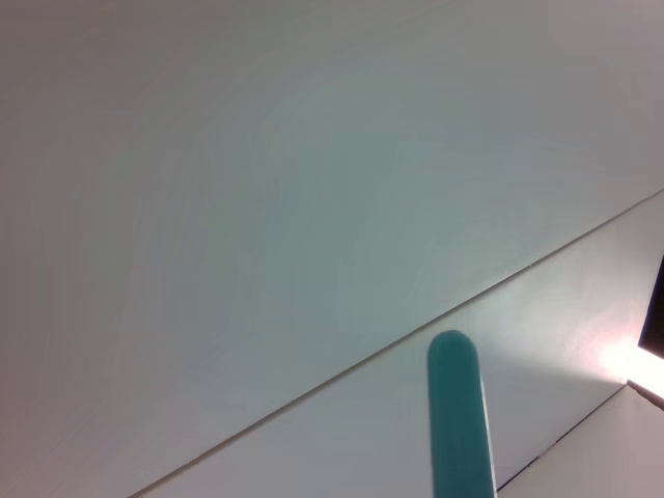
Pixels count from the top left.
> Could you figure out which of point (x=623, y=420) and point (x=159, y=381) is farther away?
Point (x=623, y=420) sits farther back.
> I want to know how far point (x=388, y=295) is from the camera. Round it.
Approximately 0.58 m.
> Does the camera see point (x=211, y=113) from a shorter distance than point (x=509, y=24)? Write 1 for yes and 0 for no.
1
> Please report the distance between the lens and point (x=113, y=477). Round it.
Depth: 0.47 m.
